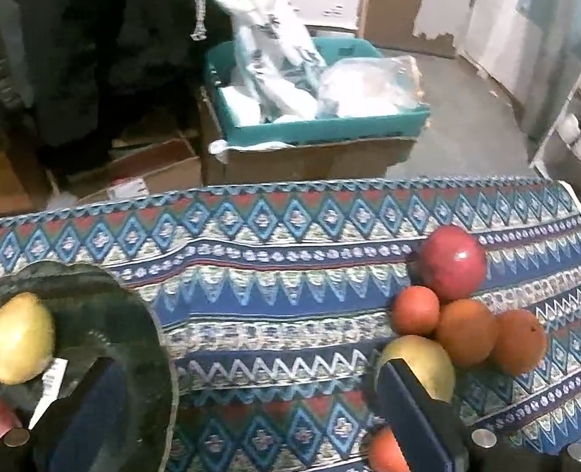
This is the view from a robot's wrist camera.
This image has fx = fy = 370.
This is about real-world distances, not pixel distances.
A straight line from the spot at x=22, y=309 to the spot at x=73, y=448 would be twenty-four centimetres long.
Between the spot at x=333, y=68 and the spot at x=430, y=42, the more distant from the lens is the spot at x=430, y=42.
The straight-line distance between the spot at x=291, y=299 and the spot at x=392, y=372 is twenty-three centimetres.
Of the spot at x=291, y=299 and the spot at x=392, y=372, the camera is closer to the spot at x=392, y=372.
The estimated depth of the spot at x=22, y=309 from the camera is twenty-four centimetres.
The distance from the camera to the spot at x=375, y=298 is thirty-five centimetres.
